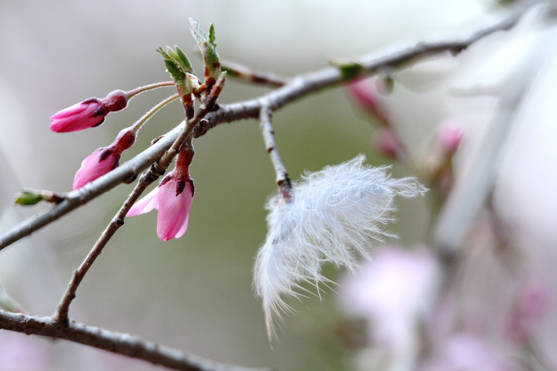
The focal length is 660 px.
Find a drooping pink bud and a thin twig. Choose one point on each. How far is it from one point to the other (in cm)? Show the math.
Drooping pink bud: pixel (170, 200), depth ≈ 11.0 cm
Thin twig: pixel (274, 153), depth ≈ 11.9 cm
Difference across the image ≈ 1.9 cm
Depth difference = 11.9 - 11.0 = 0.9 cm
Total distance = √(difference across the image² + depth difference²) = √(1.9² + 0.9²) = 2.1 cm
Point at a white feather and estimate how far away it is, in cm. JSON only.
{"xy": [324, 228], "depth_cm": 11.5}
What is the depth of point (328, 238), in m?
0.12
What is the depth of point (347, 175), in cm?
11.8
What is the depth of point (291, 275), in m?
0.11
